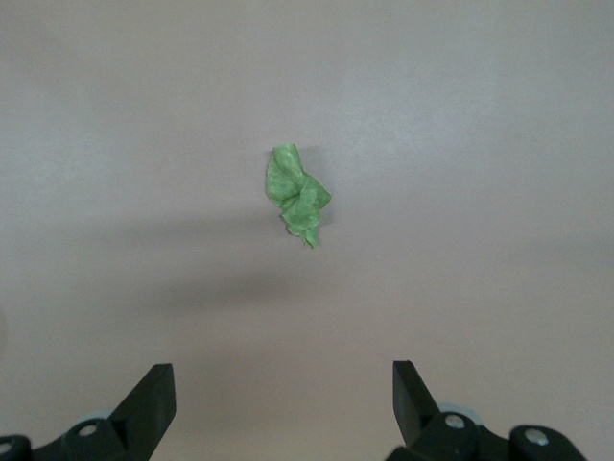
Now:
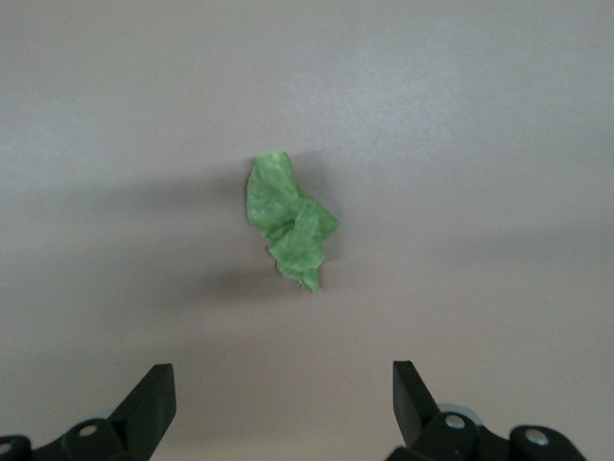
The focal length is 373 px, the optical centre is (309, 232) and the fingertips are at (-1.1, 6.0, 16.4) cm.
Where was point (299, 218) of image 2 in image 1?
[303, 190]
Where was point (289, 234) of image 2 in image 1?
[296, 203]
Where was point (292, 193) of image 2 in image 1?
[298, 172]
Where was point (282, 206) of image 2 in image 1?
[291, 182]
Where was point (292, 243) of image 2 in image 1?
[298, 208]
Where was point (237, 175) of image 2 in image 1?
[260, 162]
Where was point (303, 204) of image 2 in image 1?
[306, 180]
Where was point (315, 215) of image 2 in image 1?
[314, 188]
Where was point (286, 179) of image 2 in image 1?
[294, 162]
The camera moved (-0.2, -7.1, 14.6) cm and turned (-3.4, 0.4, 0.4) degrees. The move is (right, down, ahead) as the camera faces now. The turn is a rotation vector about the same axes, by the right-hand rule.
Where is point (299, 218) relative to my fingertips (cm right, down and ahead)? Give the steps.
In image 1: (303, 190)
Lens distortion: small
Without the rotation = (303, 190) rotated by (3.4, -0.4, -0.4) degrees = (300, 167)
Disparity in y = 167 - 218 = -51 px
Pixels from centre = 167 - 232 = -65 px
Depth = (focal length × move down - pixels from centre × move ahead) / disparity = (373 × (-7.1) - (-65) × 14.6) / (-51) = (-2648.3 - (-949)) / (-51) = -1699.3 / (-51) = 33.3 cm
Right of the camera = (x - centre x) × depth / focal length = (299 - 309) × 33.3 / 373 = -0.9 cm
Down from the camera = (y - centre y) × depth / focal length = (218 - 232) × 33.3 / 373 = -1.2 cm
Offset = (right, down, depth) - fingertips = (-0.9, -1.2, 33.3) - (-1.1, 6.0, 16.4) = (0.2, -7.2, 16.9) cm
Between the fingers? no
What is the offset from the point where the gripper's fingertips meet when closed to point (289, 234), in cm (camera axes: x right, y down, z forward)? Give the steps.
In image 1: (296, 203)
Lens distortion: small
Without the rotation = (296, 203) rotated by (3.4, -0.4, -0.4) degrees = (293, 181)
Disparity in y = 181 - 234 = -53 px
Pixels from centre = 181 - 232 = -51 px
Depth = (focal length × move down - pixels from centre × move ahead) / disparity = (373 × (-7.1) - (-51) × 14.6) / (-53) = (-2648.3 - (-744.6)) / (-53) = -1903.7 / (-53) = 35.9 cm
Right of the camera = (x - centre x) × depth / focal length = (289 - 309) × 35.9 / 373 = -1.9 cm
Down from the camera = (y - centre y) × depth / focal length = (234 - 232) × 35.9 / 373 = 0.2 cm
Offset = (right, down, depth) - fingertips = (-1.9, 0.2, 35.9) - (-1.1, 6.0, 16.4) = (-0.8, -5.8, 19.5) cm
Between the fingers? no
